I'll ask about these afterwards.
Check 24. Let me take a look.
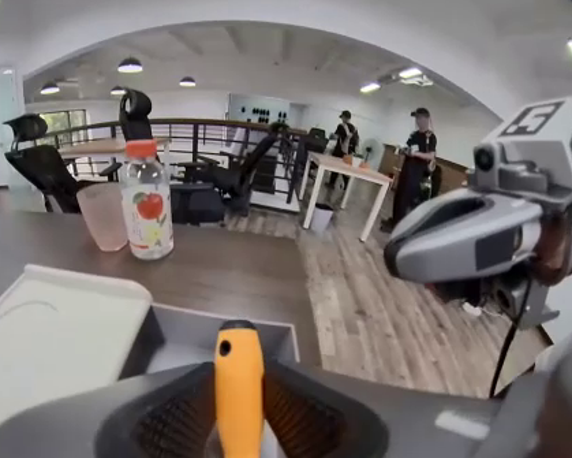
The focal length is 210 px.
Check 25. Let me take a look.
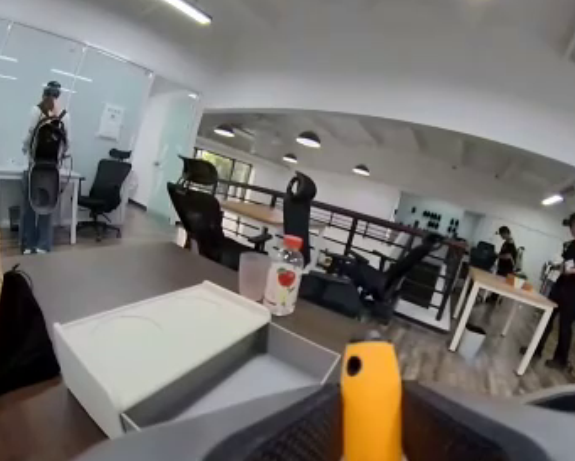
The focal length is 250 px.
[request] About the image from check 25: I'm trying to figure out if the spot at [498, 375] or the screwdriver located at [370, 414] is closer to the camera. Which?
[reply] The screwdriver located at [370, 414]
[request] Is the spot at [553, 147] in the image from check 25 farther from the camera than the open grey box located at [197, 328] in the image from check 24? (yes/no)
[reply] Yes
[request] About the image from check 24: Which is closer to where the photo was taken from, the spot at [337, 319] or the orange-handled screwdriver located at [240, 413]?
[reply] The orange-handled screwdriver located at [240, 413]
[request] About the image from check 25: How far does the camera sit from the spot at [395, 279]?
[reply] 2.06m
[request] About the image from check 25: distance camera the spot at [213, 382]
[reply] 0.29m
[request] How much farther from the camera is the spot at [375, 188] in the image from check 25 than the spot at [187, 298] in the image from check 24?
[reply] 4.20m
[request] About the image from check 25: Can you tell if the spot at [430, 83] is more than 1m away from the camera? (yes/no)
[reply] Yes
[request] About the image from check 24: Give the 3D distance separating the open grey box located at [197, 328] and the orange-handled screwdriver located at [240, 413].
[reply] 0.08m
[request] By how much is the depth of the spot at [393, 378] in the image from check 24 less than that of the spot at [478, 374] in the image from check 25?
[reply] 0.52m
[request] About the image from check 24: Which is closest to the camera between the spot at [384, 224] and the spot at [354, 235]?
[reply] The spot at [354, 235]
